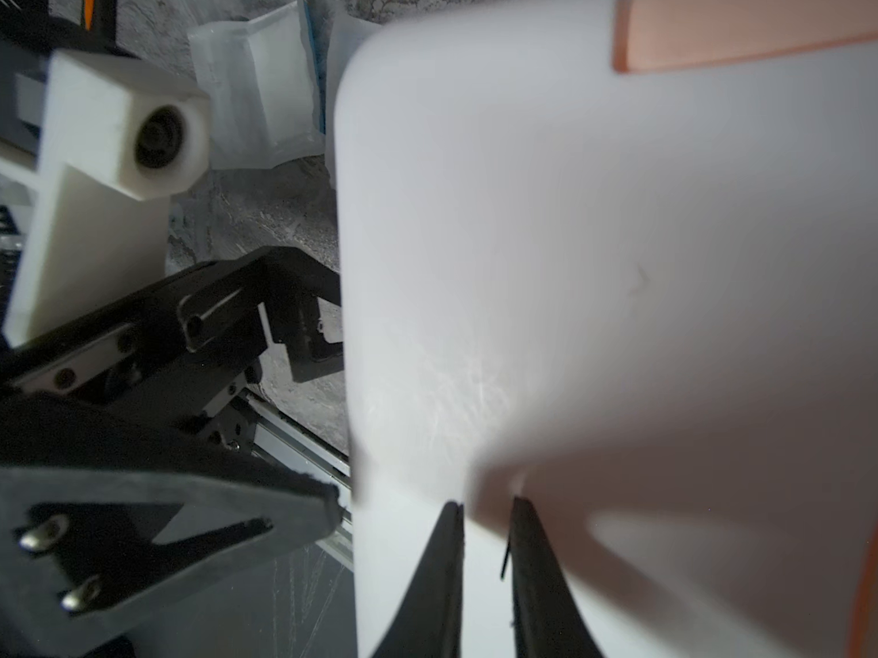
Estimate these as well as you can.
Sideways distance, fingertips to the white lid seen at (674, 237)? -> right 32 millimetres
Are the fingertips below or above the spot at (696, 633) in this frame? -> above
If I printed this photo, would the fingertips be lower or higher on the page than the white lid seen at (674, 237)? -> lower
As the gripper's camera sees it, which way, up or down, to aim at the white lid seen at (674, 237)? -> up
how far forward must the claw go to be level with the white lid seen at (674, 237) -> 5 millimetres
